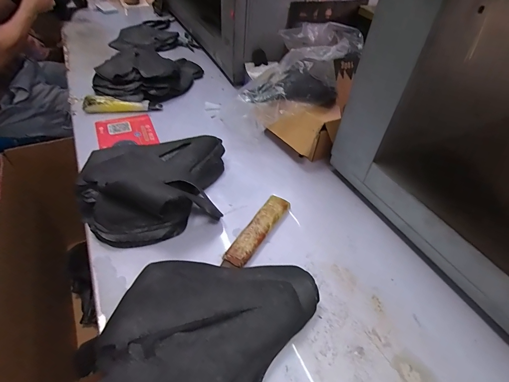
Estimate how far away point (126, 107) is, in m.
0.681
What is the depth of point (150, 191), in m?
0.450
